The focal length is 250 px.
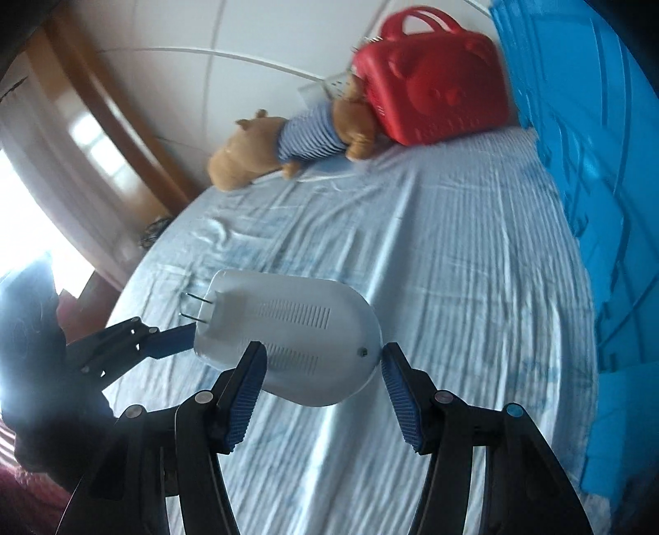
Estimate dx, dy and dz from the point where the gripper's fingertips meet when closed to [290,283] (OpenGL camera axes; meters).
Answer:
(-0.019, 0.035, -0.007)

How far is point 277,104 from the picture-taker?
0.621m

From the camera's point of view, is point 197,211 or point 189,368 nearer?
point 189,368

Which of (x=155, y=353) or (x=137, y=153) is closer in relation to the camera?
(x=155, y=353)

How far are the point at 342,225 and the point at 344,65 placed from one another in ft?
1.591

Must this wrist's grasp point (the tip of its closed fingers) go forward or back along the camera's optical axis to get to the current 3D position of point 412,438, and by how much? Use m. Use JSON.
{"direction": "back", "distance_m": 0.061}

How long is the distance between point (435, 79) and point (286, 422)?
22.04 inches

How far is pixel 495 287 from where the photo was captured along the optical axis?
227mm

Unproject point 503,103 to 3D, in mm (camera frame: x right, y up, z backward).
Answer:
(368, 365, -324)

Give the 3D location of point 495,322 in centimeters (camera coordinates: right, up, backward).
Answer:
(17.0, -4.1, -20.8)

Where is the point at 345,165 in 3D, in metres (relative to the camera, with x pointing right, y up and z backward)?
(0.045, 0.249, -0.504)

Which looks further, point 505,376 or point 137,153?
point 137,153

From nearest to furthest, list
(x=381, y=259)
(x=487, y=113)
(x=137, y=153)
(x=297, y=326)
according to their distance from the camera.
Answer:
(x=297, y=326) → (x=381, y=259) → (x=487, y=113) → (x=137, y=153)

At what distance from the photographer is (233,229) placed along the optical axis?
54.3cm

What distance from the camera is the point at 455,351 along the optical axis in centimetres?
21.2

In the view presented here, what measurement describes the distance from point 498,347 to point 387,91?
428 millimetres

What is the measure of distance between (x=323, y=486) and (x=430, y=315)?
0.203 metres

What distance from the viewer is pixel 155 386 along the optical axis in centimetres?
35.2

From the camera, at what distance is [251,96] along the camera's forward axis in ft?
1.992

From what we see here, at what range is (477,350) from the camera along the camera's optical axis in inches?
7.97

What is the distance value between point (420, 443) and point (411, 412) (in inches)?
0.50

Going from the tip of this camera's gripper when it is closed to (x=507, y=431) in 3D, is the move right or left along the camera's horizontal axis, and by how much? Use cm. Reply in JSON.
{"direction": "right", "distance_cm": 5.4}

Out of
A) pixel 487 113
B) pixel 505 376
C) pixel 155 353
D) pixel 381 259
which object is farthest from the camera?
pixel 487 113

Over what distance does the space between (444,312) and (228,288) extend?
0.207 metres

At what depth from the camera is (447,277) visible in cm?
26.2

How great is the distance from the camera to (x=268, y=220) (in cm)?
49.5

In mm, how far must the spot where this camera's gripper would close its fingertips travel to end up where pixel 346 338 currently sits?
22
